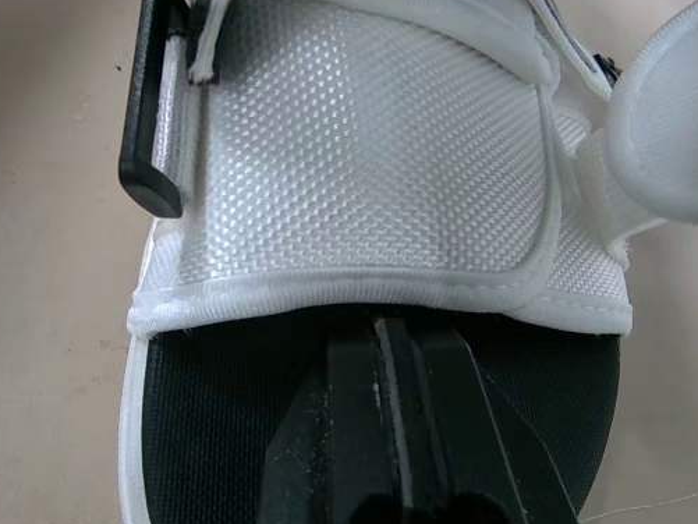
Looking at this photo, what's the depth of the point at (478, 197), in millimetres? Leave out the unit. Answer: 93
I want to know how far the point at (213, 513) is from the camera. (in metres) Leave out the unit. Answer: 0.080
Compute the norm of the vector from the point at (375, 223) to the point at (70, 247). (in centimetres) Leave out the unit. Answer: 7.1
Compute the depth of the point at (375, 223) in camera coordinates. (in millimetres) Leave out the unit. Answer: 82
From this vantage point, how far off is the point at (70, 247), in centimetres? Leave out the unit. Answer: 11.4
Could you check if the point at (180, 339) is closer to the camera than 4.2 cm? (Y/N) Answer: N
